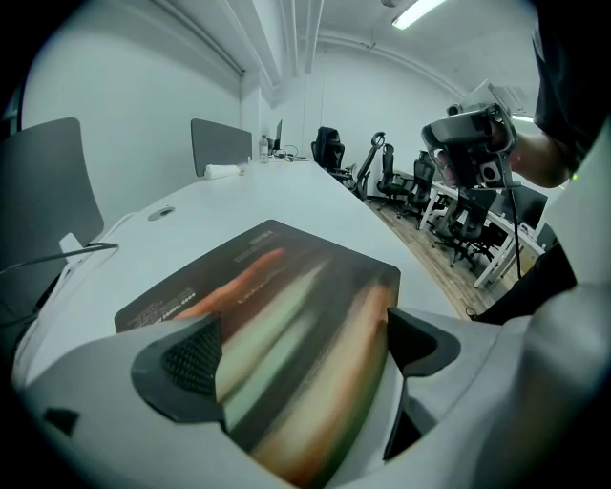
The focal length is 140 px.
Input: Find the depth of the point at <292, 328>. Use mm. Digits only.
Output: 97
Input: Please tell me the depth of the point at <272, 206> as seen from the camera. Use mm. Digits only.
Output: 287
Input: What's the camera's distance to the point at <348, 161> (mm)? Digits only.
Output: 2380
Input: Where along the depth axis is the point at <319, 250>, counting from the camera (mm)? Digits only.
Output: 175
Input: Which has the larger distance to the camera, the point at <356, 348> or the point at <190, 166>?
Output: point at <190, 166>
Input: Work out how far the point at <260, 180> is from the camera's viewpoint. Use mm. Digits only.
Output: 507
